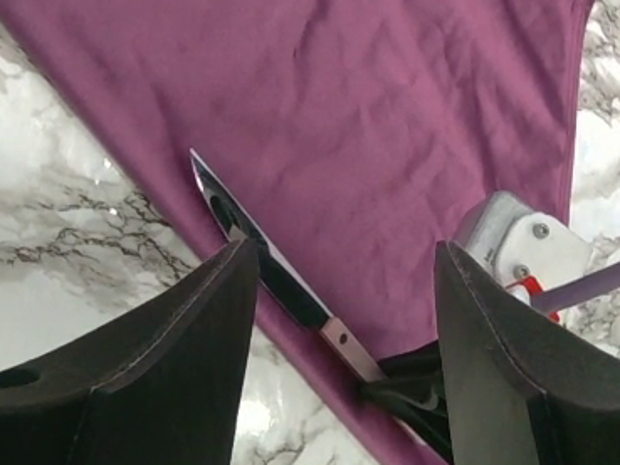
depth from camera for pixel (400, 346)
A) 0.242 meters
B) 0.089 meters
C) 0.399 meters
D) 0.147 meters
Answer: C
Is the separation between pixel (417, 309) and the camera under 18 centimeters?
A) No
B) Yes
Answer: A
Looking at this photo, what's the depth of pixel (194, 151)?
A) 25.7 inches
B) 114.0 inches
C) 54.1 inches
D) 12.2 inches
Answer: D
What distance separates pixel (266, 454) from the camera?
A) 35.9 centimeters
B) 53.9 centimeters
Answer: A
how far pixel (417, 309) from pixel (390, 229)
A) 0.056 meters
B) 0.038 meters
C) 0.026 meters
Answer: A
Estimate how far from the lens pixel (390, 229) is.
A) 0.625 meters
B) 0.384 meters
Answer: B
